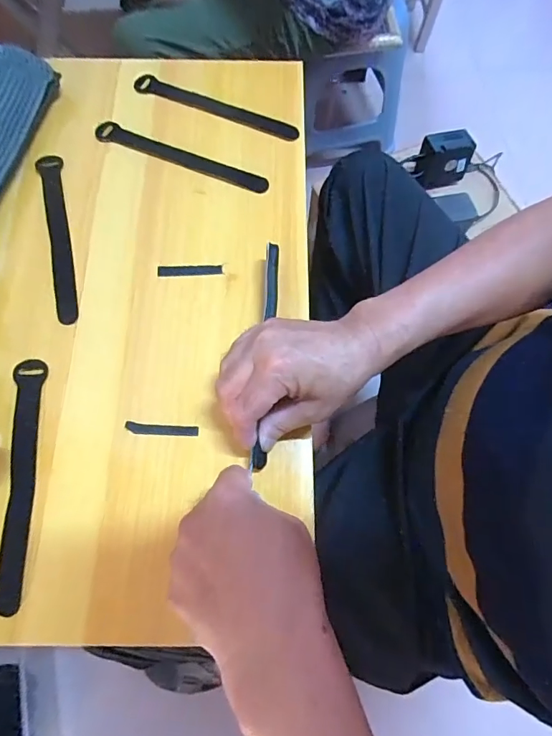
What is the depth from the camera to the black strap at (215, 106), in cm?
50.3
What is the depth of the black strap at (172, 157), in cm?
47.2
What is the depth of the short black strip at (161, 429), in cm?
37.2
